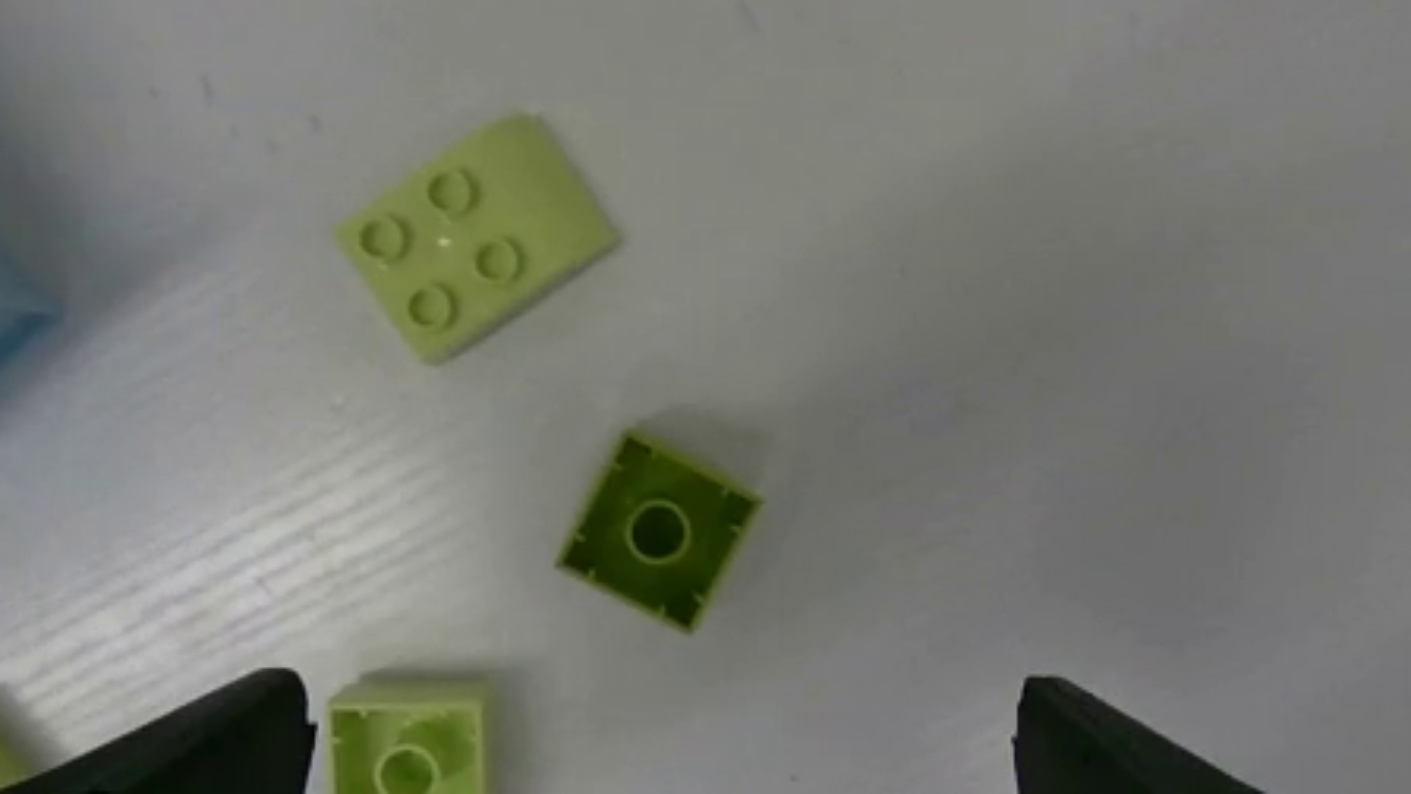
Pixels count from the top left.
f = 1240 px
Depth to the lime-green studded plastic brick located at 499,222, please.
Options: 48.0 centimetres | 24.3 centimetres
24.3 centimetres
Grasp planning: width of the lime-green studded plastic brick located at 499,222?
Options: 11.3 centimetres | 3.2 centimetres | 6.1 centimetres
3.2 centimetres
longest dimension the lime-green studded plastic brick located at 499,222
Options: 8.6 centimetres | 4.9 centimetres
4.9 centimetres
